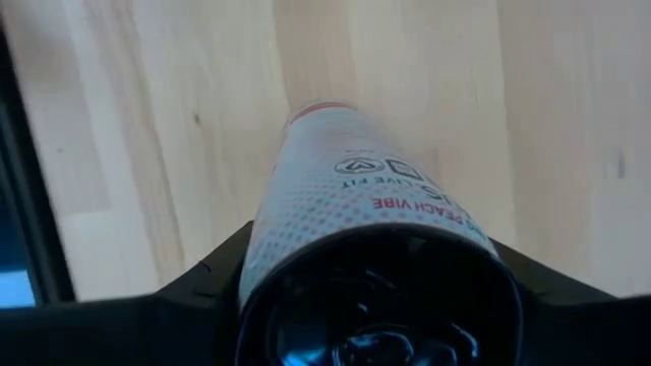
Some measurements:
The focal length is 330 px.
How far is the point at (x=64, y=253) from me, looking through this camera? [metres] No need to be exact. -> around 0.24 meters
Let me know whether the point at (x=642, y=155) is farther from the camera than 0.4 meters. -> nope
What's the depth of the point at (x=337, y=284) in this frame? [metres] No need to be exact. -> around 0.07 meters
